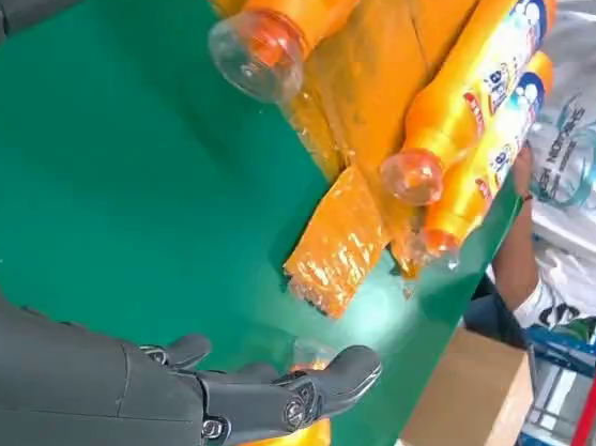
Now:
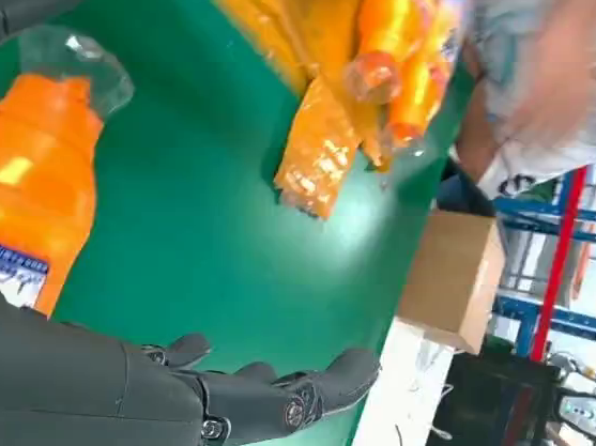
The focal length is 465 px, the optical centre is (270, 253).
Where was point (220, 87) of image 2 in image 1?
[242, 154]
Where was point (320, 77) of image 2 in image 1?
[355, 166]
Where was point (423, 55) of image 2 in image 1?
[471, 164]
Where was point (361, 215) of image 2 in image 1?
[377, 320]
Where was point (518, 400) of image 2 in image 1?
out of view
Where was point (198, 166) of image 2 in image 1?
[198, 233]
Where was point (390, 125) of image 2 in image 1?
[424, 230]
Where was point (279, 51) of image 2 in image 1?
[315, 131]
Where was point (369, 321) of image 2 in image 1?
[369, 440]
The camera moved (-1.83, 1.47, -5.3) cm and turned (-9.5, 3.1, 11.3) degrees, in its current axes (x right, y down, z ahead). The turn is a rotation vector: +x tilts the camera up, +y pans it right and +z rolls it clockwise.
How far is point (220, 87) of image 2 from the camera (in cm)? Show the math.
In image 1: (242, 154)
Lens distortion: small
Without the rotation = (242, 154) rotated by (9.5, -3.1, -11.3) degrees = (187, 80)
Disparity in x = 187 - 220 = -33 px
Pixels from centre = 187 - 270 = -83 px
Depth = (focal length * move right - pixels from centre * move ahead) / disparity = (465 * (-1.83) - (-83) * (-5.3)) / (-33) = (-850.95 - 439.9) / (-33) = -1290.85 / (-33) = 39.1 cm
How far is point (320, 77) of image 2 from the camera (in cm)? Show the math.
In image 1: (355, 166)
Lens distortion: small
Without the rotation = (355, 166) rotated by (9.5, -3.1, -11.3) degrees = (306, 71)
Disparity in x = 306 - 320 = -14 px
Pixels from centre = 306 - 270 = 36 px
Depth = (focal length * move right - pixels from centre * move ahead) / disparity = (465 * (-1.83) - 36 * (-5.3)) / (-14) = (-850.95 - (-190.8)) / (-14) = -660.15 / (-14) = 47.2 cm
